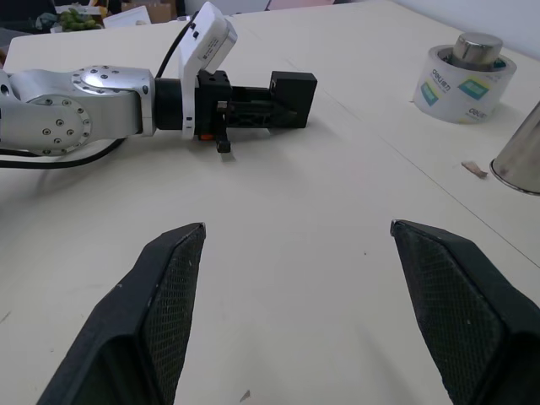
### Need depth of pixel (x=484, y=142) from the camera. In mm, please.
around 372 mm

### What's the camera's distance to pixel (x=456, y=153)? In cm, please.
around 35.7 cm

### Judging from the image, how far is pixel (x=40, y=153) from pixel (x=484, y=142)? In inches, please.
around 17.7 in

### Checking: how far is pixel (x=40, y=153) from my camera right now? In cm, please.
around 28.1 cm

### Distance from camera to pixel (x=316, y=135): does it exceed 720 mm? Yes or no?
no

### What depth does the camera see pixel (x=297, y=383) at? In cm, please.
around 18.2 cm

